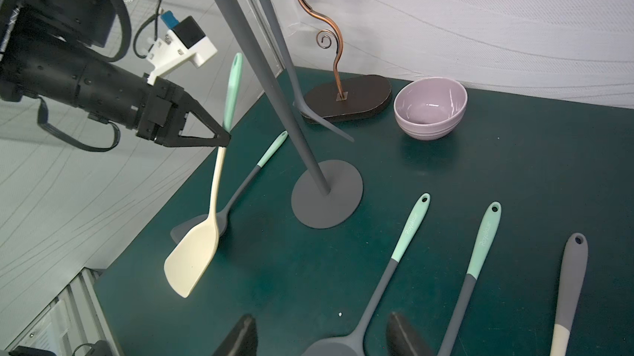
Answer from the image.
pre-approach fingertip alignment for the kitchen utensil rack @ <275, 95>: 0.054 m to the left, then 0.043 m up
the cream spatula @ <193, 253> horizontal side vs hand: left
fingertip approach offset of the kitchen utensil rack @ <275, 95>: 0.258 m
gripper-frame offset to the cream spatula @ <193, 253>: 0.183 m to the left, then 0.158 m down, then 0.221 m forward
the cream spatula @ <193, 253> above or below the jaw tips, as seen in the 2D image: above
